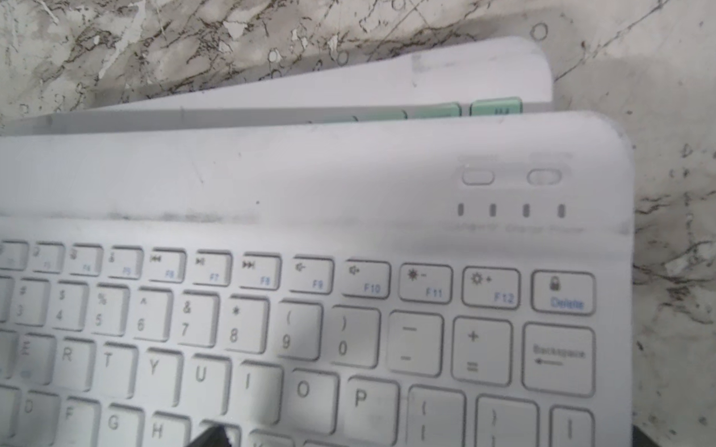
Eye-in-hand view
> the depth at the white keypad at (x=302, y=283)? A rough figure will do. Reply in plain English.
11 cm or so.
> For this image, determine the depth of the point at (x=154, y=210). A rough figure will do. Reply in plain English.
14 cm from the camera.
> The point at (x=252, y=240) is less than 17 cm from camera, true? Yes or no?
Yes.
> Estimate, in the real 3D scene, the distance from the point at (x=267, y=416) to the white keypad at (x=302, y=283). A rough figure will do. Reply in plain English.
~4 cm
